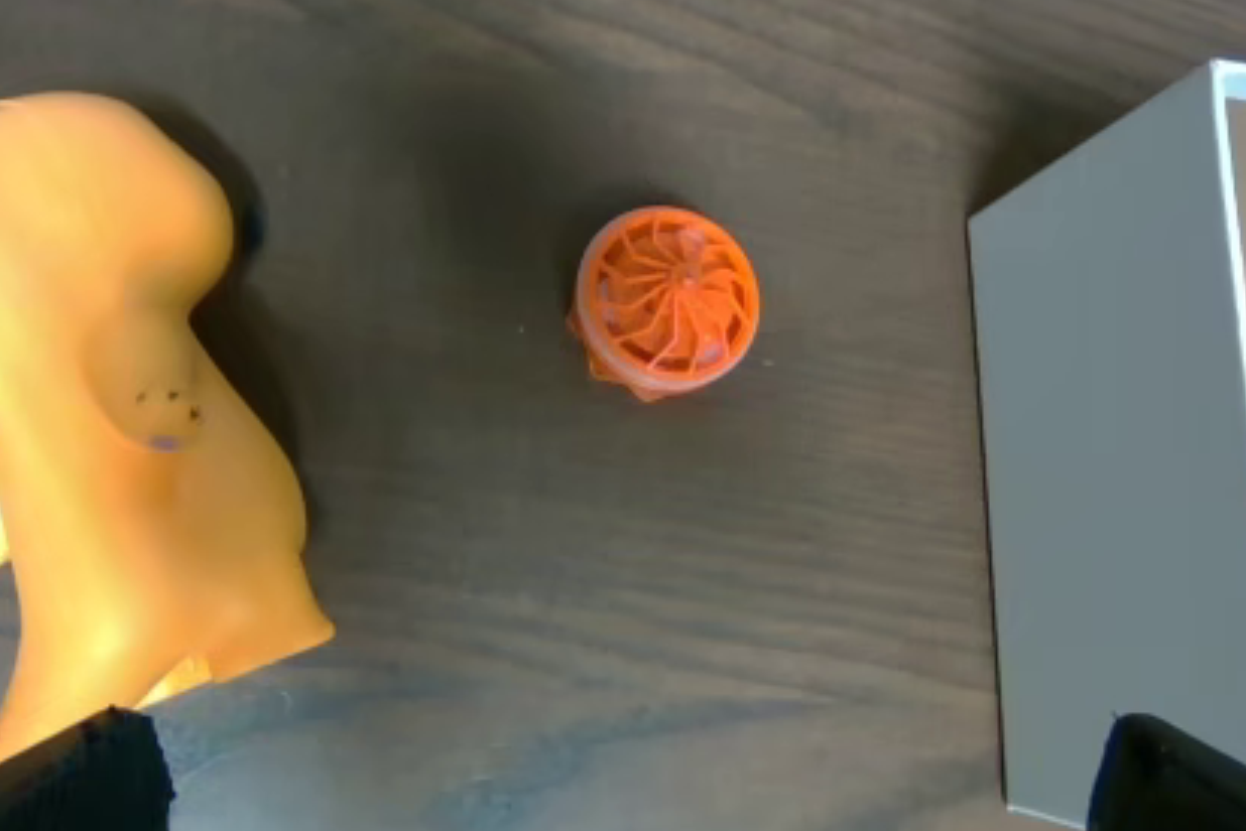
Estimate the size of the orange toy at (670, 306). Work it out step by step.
Real span ≈ 5.1 cm
Endpoints: (581, 262), (749, 346)
Span in the image = √((749 - 581)² + (346 - 262)²) = 188 px
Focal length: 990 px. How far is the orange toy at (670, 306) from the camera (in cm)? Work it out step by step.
Distance from the camera = focal length × real span / span in the image = 990 × 5.1 / 188 = 26.9 cm
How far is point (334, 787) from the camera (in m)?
0.247
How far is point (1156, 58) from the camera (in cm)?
36.2
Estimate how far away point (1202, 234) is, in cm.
23.3
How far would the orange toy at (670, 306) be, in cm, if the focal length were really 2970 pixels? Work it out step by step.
Distance from the camera = focal length × real span / span in the image = 2970 × 5.1 / 188 = 80.6 cm
